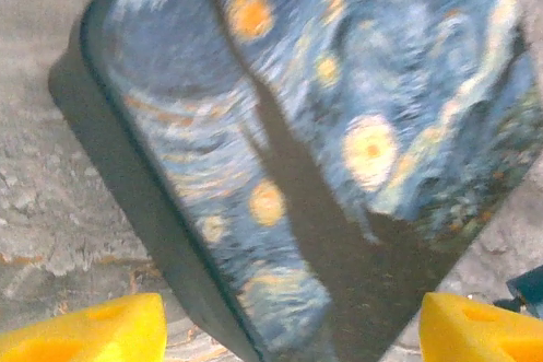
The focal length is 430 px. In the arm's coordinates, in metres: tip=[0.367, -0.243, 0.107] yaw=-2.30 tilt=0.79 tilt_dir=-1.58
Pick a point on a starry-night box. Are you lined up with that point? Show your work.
Starry-night box: pixel (325, 133)
Spot straight below the gripper: (249, 298)
Offset right in the image ~ 0.023 m
Offset up in the image ~ 0.042 m
Image right, in the arm's axes = (cos(yaw), sin(yaw)) = (cos(-2.30), sin(-2.30)) = (-0.666, -0.746)
Image up, in the arm's axes = (-sin(yaw), cos(yaw)) = (0.746, -0.666)
Move = offset right * image right + offset up * image up = 0.023 * (-0.666, -0.746) + 0.042 * (0.746, -0.666) = (0.016, -0.045) m
Target = tip + move = (0.367, -0.243) + (0.016, -0.045) = (0.383, -0.288) m
Distance to move = sqrt(0.016**2 + (-0.045)**2) = 0.048 m
Lined up (within 0.02 m)? 0.048 >= 0.02, so no
